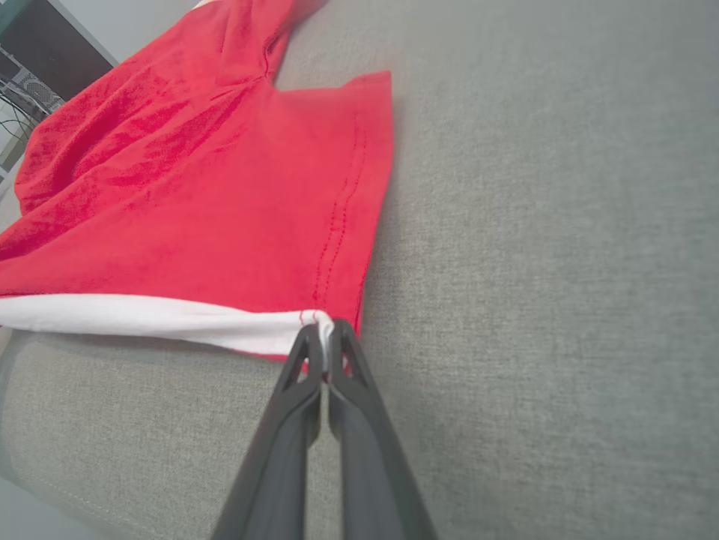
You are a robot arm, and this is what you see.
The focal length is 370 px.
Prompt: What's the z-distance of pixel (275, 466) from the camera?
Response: 5.7 cm

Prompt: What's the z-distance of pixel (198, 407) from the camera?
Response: 15.4 cm

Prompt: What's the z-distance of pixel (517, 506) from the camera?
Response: 10.0 cm

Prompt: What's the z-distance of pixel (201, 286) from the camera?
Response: 16.7 cm

